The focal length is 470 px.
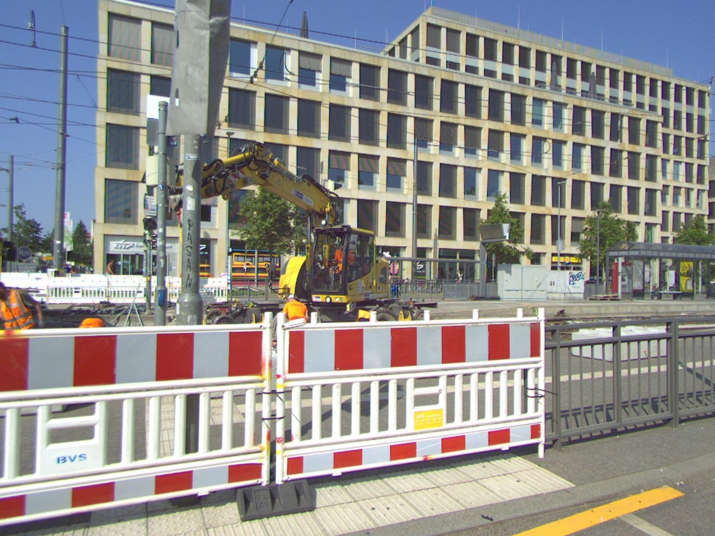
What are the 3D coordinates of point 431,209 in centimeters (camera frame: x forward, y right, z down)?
(4273, 665, -504)

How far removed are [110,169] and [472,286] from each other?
2517 cm

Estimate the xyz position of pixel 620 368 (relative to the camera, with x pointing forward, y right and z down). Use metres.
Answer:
(7.20, 3.88, 1.43)

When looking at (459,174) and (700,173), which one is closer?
(459,174)

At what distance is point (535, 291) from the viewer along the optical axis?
23.9m

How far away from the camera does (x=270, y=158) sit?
428 inches

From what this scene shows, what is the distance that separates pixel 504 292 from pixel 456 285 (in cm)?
242

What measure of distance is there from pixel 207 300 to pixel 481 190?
147ft

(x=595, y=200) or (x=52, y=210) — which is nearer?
(x=52, y=210)

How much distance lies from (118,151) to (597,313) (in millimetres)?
30716

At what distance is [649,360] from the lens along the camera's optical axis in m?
7.92

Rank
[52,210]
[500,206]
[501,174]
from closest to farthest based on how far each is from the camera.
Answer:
1. [52,210]
2. [500,206]
3. [501,174]

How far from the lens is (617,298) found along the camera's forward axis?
73.7 feet

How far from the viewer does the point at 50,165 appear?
76.3ft

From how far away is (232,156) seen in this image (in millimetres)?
9453

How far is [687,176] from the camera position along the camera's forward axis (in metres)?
75.9

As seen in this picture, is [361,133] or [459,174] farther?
[459,174]

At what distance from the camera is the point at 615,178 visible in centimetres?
5285

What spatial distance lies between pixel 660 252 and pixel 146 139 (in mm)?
26631

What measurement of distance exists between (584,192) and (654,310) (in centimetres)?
3317

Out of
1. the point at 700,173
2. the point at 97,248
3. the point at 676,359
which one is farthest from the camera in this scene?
the point at 700,173

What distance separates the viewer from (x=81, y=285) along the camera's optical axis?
54.5 ft

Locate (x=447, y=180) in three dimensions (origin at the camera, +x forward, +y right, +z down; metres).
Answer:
(43.53, 8.19, -7.67)
